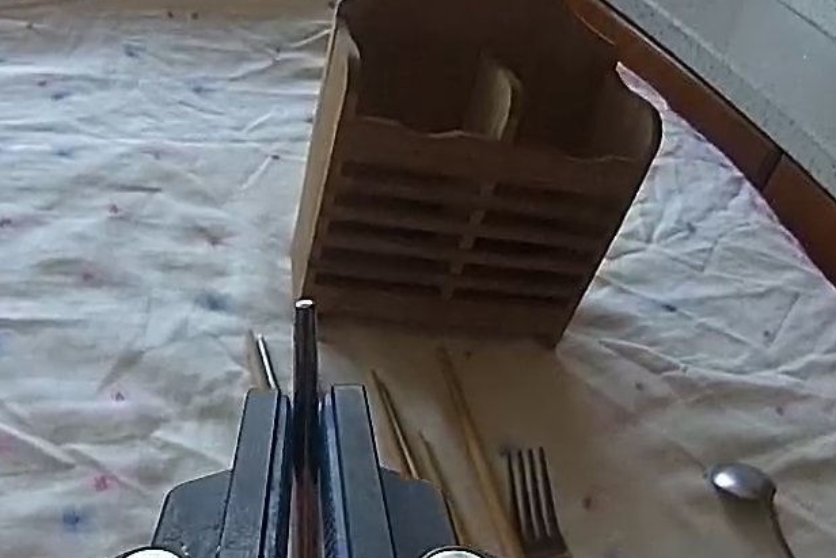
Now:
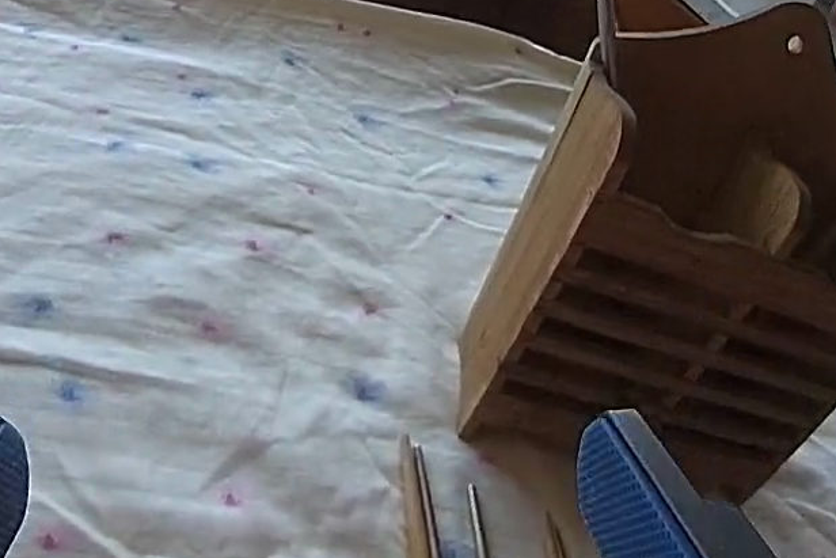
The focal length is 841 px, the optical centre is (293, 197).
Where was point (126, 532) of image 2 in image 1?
[46, 430]
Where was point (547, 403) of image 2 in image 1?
[357, 287]
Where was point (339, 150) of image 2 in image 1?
[179, 119]
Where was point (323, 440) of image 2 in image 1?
[185, 342]
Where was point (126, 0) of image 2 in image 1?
out of view
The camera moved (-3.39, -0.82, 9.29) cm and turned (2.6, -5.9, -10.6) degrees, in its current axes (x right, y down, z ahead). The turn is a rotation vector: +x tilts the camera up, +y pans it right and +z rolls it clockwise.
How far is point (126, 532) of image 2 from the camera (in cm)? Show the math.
In image 1: (46, 430)
Lens distortion: too large to triangulate
Estimated depth ≈ 23.6 cm
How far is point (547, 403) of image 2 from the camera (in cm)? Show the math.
In image 1: (357, 287)
Lens distortion: too large to triangulate
Estimated depth ≈ 29.3 cm
